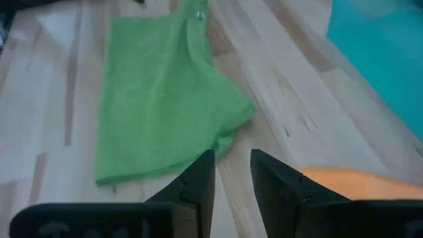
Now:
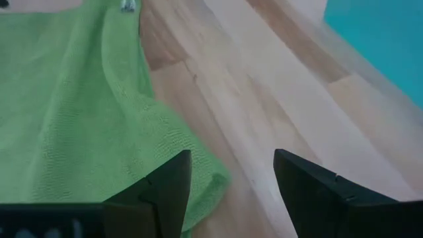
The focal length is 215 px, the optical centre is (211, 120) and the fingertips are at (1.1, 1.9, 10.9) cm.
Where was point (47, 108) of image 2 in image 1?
[156, 72]
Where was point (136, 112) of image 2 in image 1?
[209, 75]
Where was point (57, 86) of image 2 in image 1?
[163, 61]
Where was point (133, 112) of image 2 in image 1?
[208, 76]
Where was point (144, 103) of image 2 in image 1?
[212, 70]
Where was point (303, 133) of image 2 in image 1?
[302, 99]
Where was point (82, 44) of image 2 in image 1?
[175, 38]
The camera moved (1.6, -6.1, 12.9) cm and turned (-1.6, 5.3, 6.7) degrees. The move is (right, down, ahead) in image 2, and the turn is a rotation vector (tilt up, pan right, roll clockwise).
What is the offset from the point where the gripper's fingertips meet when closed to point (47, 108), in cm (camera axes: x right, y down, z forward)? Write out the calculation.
Match in image 1: (156, 72)
Lens distortion: small
With the camera's turn undone = (156, 72) rotated by (1.6, -5.3, -6.7) degrees = (128, 72)
Shift in x = 128 − 47 = 81 px
Pixels from centre = 128 − 211 = -83 px
Depth = (focal length × move right − pixels from centre × move ahead) / shift = (215 × 1.6 − (-83) × 12.9) / 81 = (344 − (-1070.7)) / 81 = 1414.7 / 81 = 17.5 cm
Right of the camera = (x − centre x) × depth / focal length = (47 − 211) × 17.5 / 215 = -13.3 cm
Down from the camera = (y − centre y) × depth / focal length = (108 − 120) × 17.5 / 215 = -1.0 cm
Offset = (right, down, depth) − fingertips = (-13.3, -1.0, 17.5) − (1.1, 1.9, 10.9) = (-14.4, -2.9, 6.6) cm
If I closed now, would that point be between the fingertips? no
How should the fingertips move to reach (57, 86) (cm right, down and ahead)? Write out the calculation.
Match in image 1: (163, 61)
Lens distortion: small
With the camera's turn undone = (163, 61) rotated by (1.6, -5.3, -6.7) degrees = (134, 60)
Shift in x = 134 − 57 = 77 px
Pixels from centre = 134 − 211 = -77 px
Depth = (focal length × move right − pixels from centre × move ahead) / shift = (215 × 1.6 − (-77) × 12.9) / 77 = (344 − (-993.3)) / 77 = 1337.3 / 77 = 17.4 cm
Right of the camera = (x − centre x) × depth / focal length = (57 − 211) × 17.4 / 215 = -12.5 cm
Down from the camera = (y − centre y) × depth / focal length = (86 − 120) × 17.4 / 215 = -2.8 cm
Offset = (right, down, depth) − fingertips = (-12.5, -2.8, 17.4) − (1.1, 1.9, 10.9) = (-13.6, -4.7, 6.5) cm
If I closed now, would that point be between the fingertips? no
